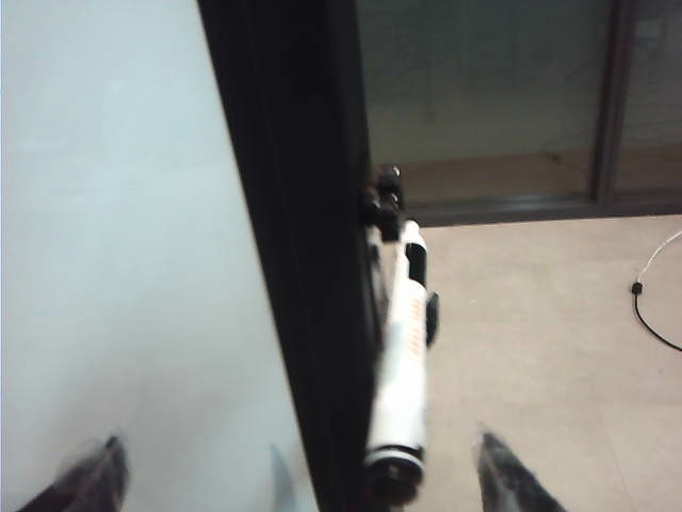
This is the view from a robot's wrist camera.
Depth reading at pixel (296, 361)?
A: 18 cm
B: 29 cm
A
Depth reading at pixel (253, 30)?
A: 22 cm
B: 6 cm
C: 12 cm
D: 3 cm
C
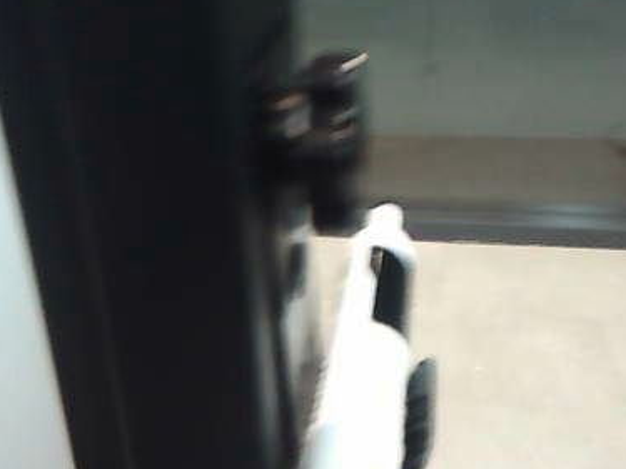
Depth reading at pixel (391, 413)?
A: 12 cm
B: 25 cm
C: 111 cm
D: 52 cm
A
Depth reading at pixel (37, 80)?
A: 13 cm
B: 8 cm
C: 20 cm
B
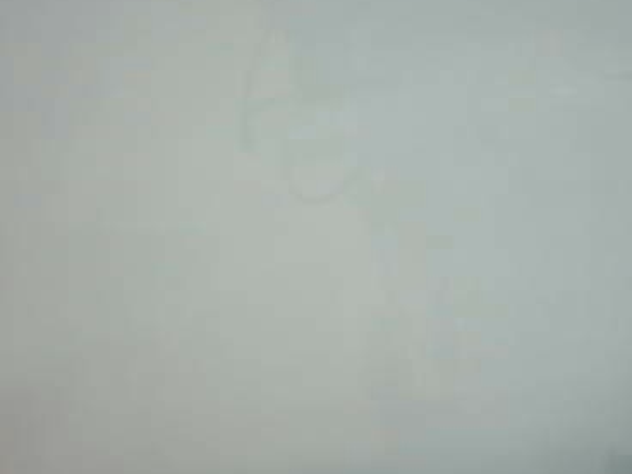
Depth reading at pixel (394, 452)?
A: 39 cm
B: 23 cm
A
Depth reading at pixel (327, 107)?
A: 34 cm
B: 22 cm
A
